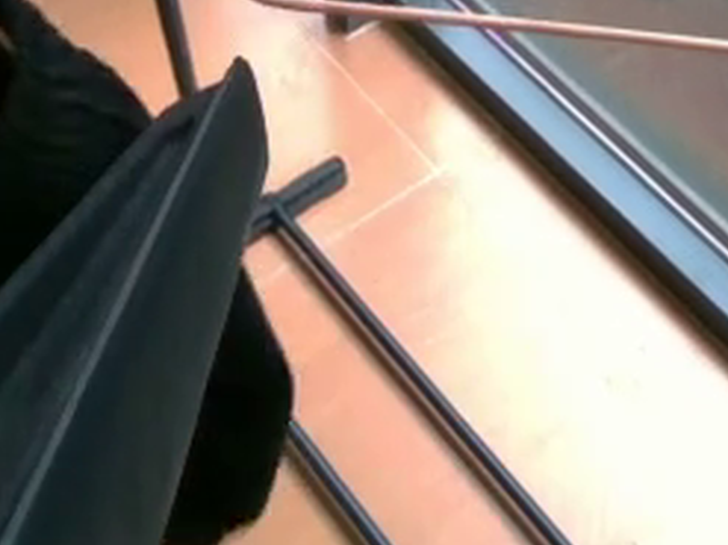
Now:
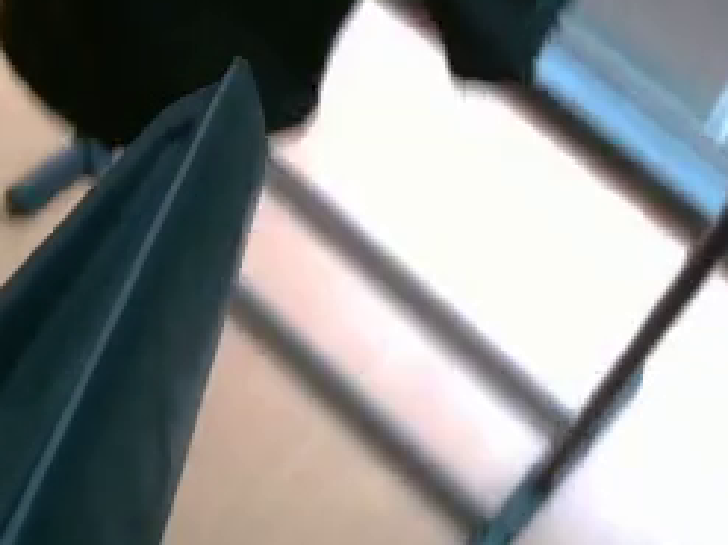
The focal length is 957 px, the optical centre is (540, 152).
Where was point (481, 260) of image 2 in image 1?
[563, 427]
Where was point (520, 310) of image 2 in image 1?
[598, 489]
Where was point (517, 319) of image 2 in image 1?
[594, 498]
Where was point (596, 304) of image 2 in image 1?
[683, 492]
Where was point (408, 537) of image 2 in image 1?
out of view
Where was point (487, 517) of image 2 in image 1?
out of view
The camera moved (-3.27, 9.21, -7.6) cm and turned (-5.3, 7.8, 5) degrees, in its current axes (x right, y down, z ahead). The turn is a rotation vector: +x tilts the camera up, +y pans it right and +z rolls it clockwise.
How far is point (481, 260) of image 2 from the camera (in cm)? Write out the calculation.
Match in image 1: (563, 427)
Lens distortion: small
Without the rotation = (563, 427) rotated by (5.3, -7.8, -5) degrees = (453, 337)
Parallax in y = 337 − 260 = 77 px
Pixels from centre = 337 − 152 = 185 px
Depth = (focal length × move down − pixels from centre × move ahead) ÷ parallax = (957 × 9.21 − 185 × (-7.6)) ÷ 77 = (8813.97 − (-1406)) ÷ 77 = 10219.97 ÷ 77 = 132.7 cm
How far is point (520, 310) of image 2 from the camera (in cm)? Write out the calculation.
Match in image 1: (598, 489)
Lens distortion: small
Without the rotation = (598, 489) rotated by (5.3, -7.8, -5) degrees = (492, 392)
Parallax in y = 392 − 310 = 82 px
Pixels from centre = 392 − 152 = 240 px
Depth = (focal length × move down − pixels from centre × move ahead) ÷ parallax = (957 × 9.21 − 240 × (-7.6)) ÷ 82 = (8813.97 − (-1824)) ÷ 82 = 10637.97 ÷ 82 = 129.7 cm
